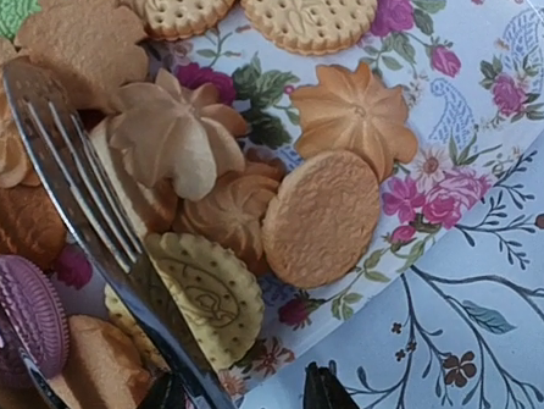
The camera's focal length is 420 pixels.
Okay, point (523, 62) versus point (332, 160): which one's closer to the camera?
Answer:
point (332, 160)
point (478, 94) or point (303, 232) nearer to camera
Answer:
point (303, 232)
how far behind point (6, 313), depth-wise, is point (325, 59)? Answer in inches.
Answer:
1.2 inches
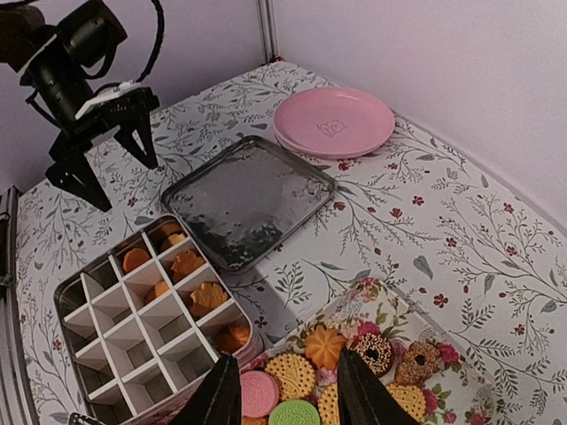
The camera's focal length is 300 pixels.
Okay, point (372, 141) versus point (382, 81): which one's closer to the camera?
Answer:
point (372, 141)
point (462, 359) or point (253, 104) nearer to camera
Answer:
point (462, 359)
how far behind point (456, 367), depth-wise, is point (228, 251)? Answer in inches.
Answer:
4.6 inches
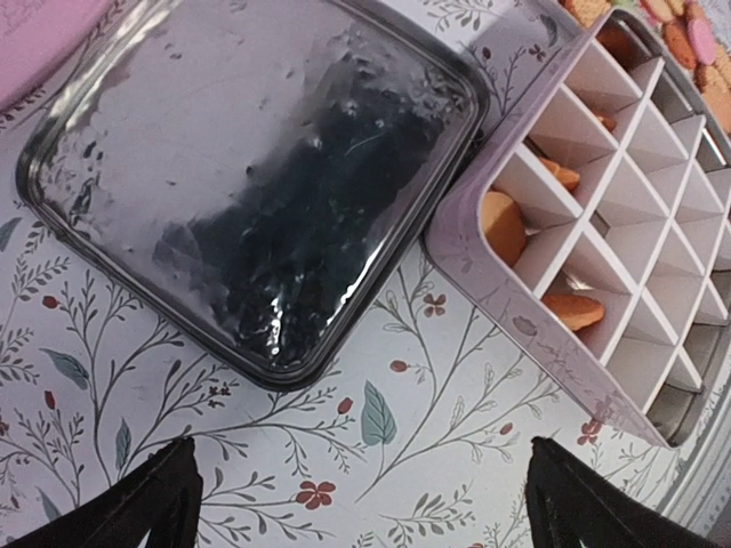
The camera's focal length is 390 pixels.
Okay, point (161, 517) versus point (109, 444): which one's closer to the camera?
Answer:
point (161, 517)
